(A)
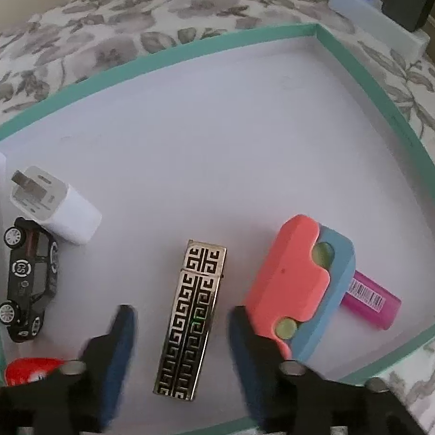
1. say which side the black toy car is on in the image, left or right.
Left
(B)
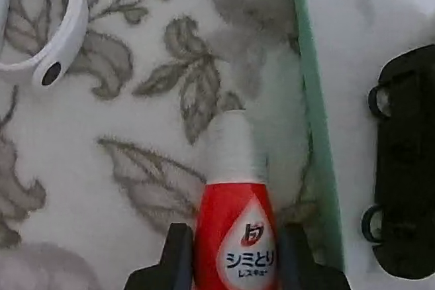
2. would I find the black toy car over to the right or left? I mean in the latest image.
Right
